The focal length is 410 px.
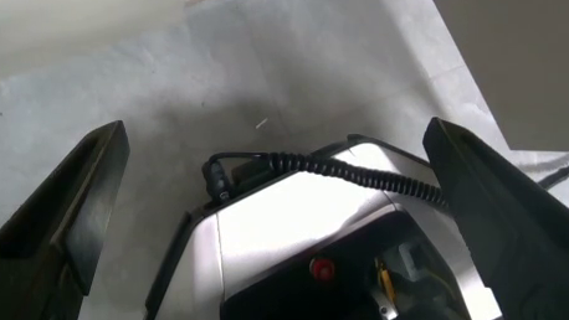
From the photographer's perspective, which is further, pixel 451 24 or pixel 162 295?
pixel 451 24

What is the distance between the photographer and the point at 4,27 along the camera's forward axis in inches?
12.71

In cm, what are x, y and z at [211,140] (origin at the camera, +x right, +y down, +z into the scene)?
(-12.0, -3.2, 65.7)

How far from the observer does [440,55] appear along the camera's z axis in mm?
773

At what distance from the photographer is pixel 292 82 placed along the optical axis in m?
0.692

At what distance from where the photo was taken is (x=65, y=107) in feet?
1.916

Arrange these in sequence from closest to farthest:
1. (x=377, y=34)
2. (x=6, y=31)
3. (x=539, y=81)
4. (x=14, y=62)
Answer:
1. (x=6, y=31)
2. (x=14, y=62)
3. (x=539, y=81)
4. (x=377, y=34)

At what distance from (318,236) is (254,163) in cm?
11.3

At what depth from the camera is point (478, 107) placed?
80.5 cm

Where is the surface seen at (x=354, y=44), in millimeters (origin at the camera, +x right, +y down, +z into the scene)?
(122, -205, 721)

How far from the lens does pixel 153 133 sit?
0.628 meters

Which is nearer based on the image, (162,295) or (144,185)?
(162,295)

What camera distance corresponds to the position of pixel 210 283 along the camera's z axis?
1.480ft

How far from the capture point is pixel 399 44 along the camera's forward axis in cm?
74.6

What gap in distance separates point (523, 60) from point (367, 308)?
0.395 meters

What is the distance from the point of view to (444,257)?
0.518 meters

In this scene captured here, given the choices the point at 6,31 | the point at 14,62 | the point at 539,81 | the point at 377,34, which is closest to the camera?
the point at 6,31

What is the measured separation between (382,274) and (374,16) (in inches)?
17.33

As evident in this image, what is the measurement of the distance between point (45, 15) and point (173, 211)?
37.9cm

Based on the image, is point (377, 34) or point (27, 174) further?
point (377, 34)

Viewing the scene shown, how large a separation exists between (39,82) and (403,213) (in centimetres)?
54.3

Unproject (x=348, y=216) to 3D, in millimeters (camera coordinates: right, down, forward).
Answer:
(73, 65, 478)

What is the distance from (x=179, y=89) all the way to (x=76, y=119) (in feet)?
0.538
